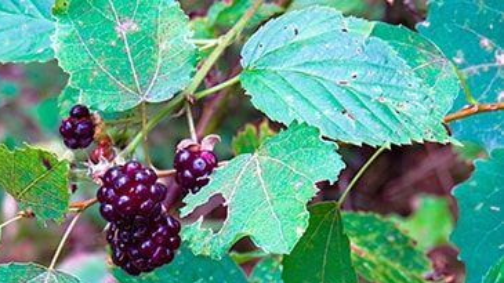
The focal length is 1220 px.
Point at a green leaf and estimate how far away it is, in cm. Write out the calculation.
Location: (337, 82)
Endpoints: (246, 43), (448, 137)
Size in the image = √((448 - 246)² + (137 - 43)²) = 223 px
True size ≈ 5.8 cm
Depth = focal length × true size / size in the image = 1220 × 5.8 / 223 = 31.7 cm
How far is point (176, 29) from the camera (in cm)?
32.1
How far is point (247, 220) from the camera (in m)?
0.299
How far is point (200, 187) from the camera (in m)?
0.315
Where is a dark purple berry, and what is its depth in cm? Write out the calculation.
Location: (194, 169)
Endpoints: (182, 191), (203, 149)
Size in the image = √((203 - 182)² + (191 - 149)²) = 47 px
True size ≈ 1.2 cm
Depth = focal length × true size / size in the image = 1220 × 1.2 / 47 = 31.1 cm
